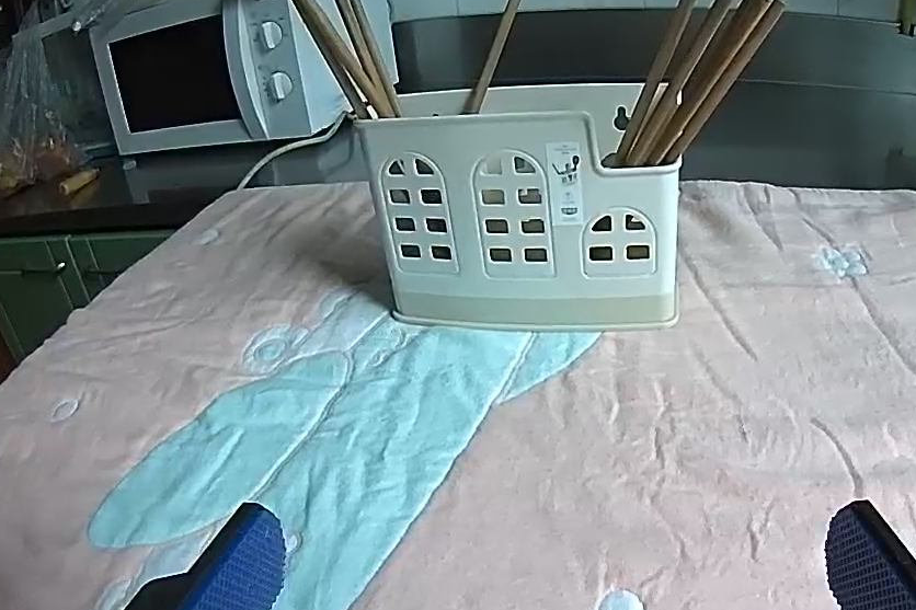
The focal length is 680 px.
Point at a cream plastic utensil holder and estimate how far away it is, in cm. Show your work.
Position in the image: (506, 225)
Edges: (377, 212), (677, 204)
Size in pixels = √((677 − 377)² + (212 − 204)²) = 300 px
Physical size ≈ 18.7 cm
Depth = focal length × physical size / size in pixels = 680 × 18.7 / 300 = 42.4 cm
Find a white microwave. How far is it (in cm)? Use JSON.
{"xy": [226, 67], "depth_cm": 85.4}
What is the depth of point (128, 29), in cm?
84.6
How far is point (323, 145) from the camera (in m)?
0.884
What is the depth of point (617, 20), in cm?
105.2
